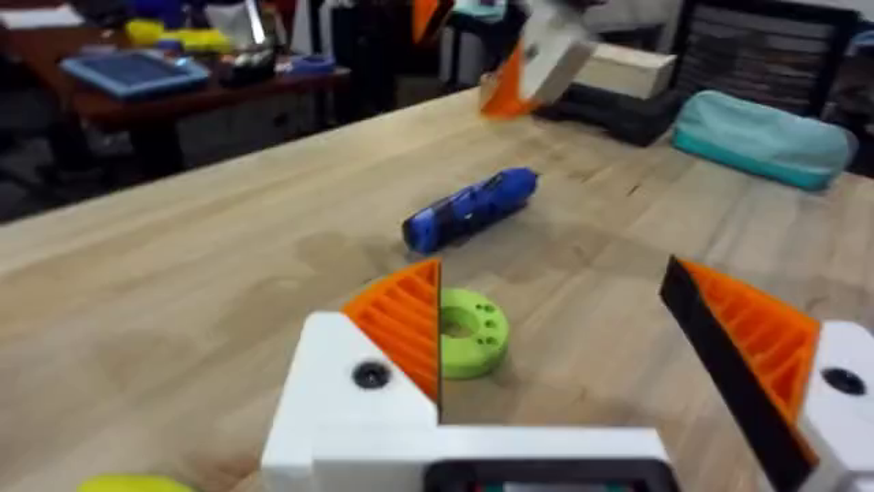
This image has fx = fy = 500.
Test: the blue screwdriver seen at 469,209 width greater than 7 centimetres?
no
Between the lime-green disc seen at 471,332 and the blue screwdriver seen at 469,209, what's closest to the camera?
the lime-green disc
